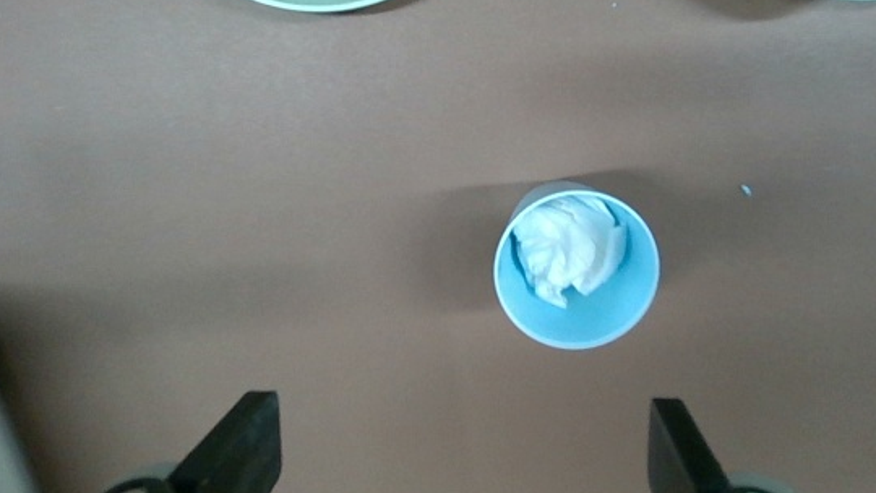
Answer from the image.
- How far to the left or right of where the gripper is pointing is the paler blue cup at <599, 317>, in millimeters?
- Right 58 millimeters.
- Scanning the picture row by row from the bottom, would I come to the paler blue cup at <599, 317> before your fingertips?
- No.
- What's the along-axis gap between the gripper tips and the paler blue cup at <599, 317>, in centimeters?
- Approximately 15.2 centimeters.
